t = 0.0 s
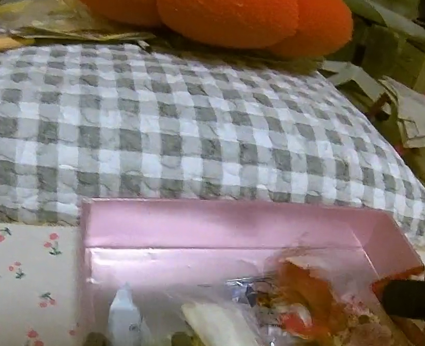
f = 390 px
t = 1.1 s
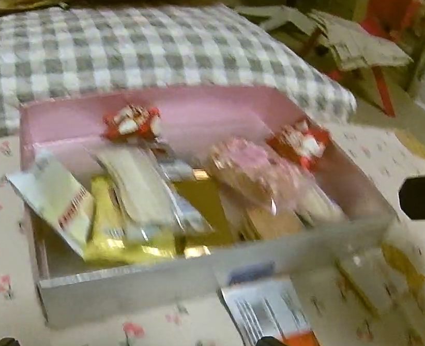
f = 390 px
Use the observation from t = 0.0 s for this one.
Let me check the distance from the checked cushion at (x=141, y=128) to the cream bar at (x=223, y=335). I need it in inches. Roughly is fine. 7
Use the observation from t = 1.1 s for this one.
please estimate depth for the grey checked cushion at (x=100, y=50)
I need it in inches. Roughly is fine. 15
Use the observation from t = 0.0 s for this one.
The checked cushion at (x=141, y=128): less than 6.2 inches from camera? Nope.
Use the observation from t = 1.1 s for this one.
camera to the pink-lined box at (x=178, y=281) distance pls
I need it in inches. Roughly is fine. 8
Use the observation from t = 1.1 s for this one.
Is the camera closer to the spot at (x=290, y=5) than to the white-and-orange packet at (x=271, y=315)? Nope.
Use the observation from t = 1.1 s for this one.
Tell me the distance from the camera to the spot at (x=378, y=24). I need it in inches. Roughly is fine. 55
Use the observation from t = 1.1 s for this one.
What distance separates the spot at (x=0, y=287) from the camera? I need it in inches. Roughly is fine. 8
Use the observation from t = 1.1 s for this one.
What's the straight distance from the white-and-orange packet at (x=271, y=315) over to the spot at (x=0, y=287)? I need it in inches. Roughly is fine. 7
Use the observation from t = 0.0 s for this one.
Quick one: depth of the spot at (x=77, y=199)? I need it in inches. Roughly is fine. 11
